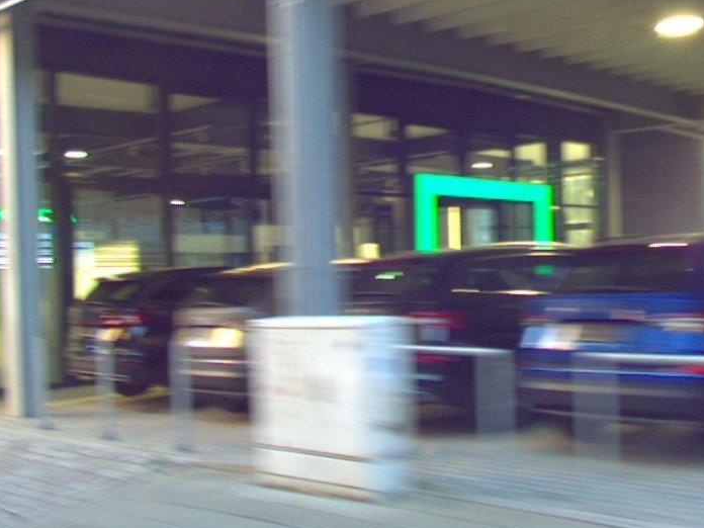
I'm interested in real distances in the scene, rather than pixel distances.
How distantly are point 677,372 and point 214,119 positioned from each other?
19351 millimetres

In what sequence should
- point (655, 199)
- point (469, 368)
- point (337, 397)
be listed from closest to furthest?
1. point (337, 397)
2. point (469, 368)
3. point (655, 199)

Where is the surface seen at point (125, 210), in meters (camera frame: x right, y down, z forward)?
(-10.19, -2.35, 47.87)

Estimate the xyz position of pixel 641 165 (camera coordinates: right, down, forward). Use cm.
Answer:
(750, -249, 2543)

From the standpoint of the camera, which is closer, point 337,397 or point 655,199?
point 337,397

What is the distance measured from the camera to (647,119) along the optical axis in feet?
75.1

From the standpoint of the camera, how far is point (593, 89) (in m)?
19.5

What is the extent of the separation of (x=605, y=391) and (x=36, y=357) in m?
7.46

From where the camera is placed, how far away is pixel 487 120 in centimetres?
2123

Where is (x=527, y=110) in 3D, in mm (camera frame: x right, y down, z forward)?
(3921, -3309, 22215)

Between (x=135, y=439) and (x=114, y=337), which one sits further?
(x=114, y=337)

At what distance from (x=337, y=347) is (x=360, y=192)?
1264cm

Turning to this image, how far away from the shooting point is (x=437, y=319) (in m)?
8.40

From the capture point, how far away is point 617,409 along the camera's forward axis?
6.92 meters

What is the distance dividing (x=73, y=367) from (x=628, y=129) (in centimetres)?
1511

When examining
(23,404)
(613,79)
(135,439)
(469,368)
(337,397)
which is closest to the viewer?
(337,397)

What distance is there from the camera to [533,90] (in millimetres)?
18386

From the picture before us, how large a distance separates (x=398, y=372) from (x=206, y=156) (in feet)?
85.2

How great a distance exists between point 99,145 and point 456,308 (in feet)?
73.1

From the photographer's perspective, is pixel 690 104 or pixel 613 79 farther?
pixel 690 104

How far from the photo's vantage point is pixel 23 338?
11.9 metres

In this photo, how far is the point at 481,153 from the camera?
26.6m

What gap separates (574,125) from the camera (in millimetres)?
23342
